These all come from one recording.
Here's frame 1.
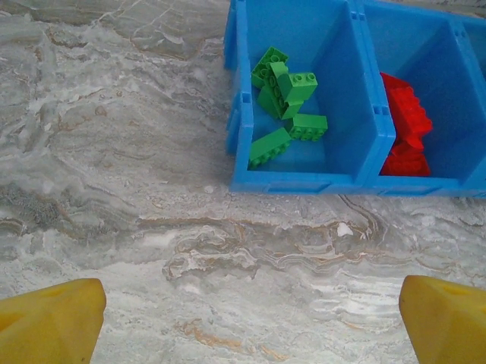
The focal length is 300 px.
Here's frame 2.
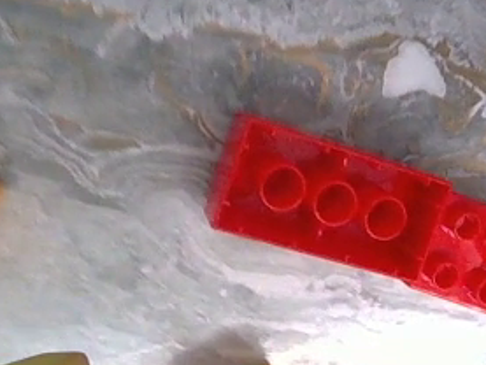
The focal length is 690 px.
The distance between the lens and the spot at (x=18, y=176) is 19.7cm.
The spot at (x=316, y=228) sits 19.6cm from the camera.
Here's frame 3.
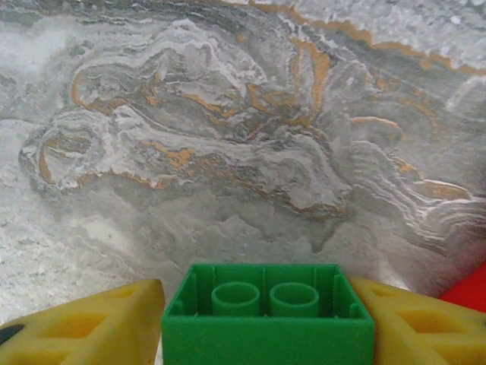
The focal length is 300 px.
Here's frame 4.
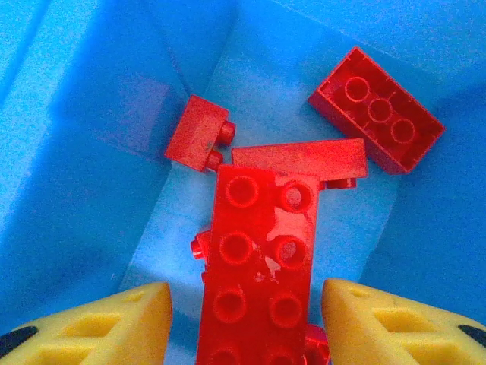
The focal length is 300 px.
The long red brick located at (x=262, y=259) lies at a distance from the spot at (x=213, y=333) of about 2.4cm.
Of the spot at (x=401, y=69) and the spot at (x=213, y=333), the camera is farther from the spot at (x=401, y=69).
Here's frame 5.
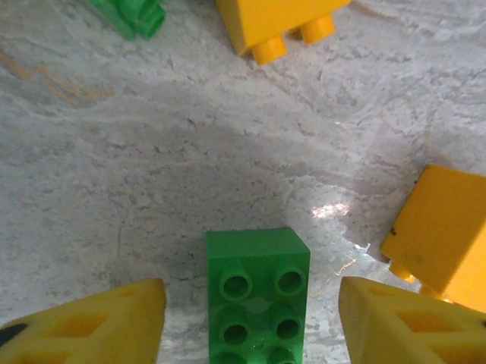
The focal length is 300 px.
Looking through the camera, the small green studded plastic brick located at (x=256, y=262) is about 8.8cm away.
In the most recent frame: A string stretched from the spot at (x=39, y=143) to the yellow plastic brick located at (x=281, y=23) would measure 7.8cm.
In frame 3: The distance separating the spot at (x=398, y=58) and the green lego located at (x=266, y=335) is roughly 8.3cm.
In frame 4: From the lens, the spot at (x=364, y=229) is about 17.1cm away.
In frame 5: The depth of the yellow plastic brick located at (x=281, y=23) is 7.6cm.
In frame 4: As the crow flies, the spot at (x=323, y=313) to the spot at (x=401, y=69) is 15.0cm.
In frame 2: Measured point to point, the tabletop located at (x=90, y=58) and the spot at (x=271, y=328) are 9.9cm apart.
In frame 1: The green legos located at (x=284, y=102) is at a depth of 35.5cm.
